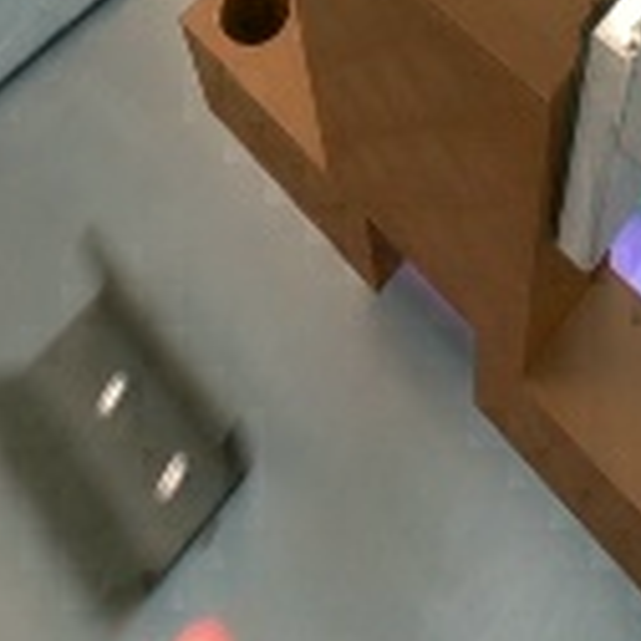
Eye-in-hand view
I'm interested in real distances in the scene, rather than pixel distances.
Straight-line distance, the spot at (511, 144) to the spot at (460, 343): 33 cm.
The range from the camera to the spot at (302, 506) is 42 cm.
The spot at (414, 119) sits 14 cm from the camera.
How much farther the spot at (216, 68) is than the spot at (511, 144) from the camera: 10 cm.
Judging by eye, the spot at (58, 109) is 52 cm from the camera.
Seen from the camera, the spot at (460, 343) lies at a depth of 44 cm.
The spot at (58, 109) and the spot at (216, 68) sit about 34 cm from each other.
